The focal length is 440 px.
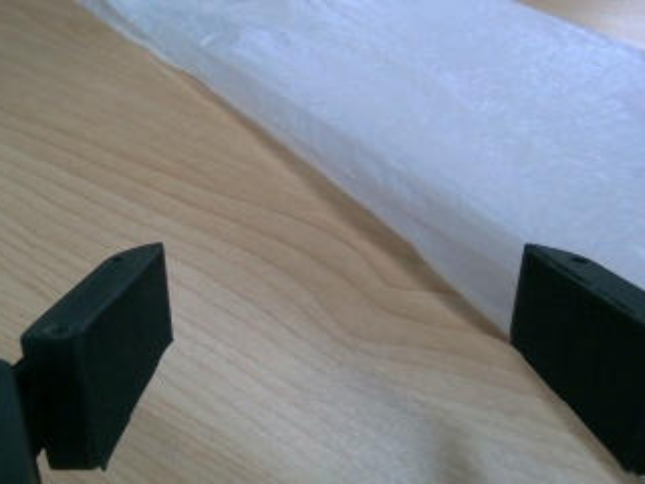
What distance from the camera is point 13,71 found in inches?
10.80

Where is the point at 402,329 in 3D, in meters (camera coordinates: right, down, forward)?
(0.027, 0.030, 0.151)

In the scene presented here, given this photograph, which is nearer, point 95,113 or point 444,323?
point 444,323

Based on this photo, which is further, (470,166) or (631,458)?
(470,166)

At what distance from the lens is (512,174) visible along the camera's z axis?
198 millimetres

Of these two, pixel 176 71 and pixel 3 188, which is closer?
pixel 3 188

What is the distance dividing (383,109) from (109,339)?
0.196m

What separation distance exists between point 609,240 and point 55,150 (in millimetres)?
255

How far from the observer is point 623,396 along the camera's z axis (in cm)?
7.3

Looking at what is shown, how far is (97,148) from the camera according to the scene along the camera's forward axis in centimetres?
21.8

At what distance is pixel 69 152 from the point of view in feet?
0.709

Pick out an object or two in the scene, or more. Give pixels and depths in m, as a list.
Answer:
- white bag [502, 132]: 0.219 m

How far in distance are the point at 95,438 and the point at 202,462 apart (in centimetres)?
6.4

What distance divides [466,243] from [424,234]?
1.6 centimetres

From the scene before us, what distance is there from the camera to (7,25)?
32.6cm

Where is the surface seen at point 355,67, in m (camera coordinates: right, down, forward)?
(0.020, -0.105, 0.265)

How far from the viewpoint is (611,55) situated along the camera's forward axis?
26.7 centimetres

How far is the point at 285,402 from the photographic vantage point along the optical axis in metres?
0.133
